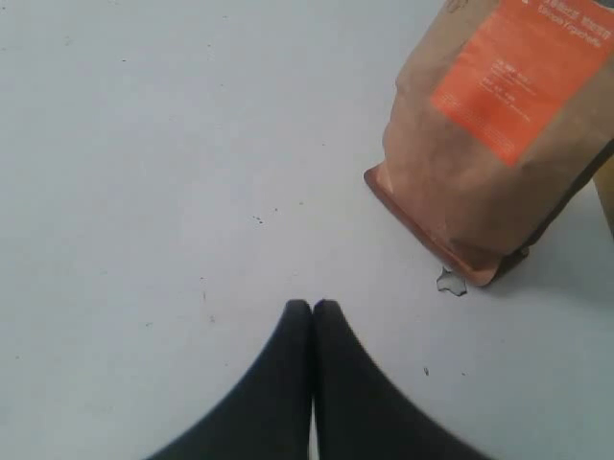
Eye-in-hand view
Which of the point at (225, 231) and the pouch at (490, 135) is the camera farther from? The point at (225, 231).
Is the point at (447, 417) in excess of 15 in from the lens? No.
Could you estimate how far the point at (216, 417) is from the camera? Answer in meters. 0.070 m.
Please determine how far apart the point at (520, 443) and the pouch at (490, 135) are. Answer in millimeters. 170 mm.
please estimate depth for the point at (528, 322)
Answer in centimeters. 31.1 cm.
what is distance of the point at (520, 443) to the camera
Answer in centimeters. 26.1 cm.
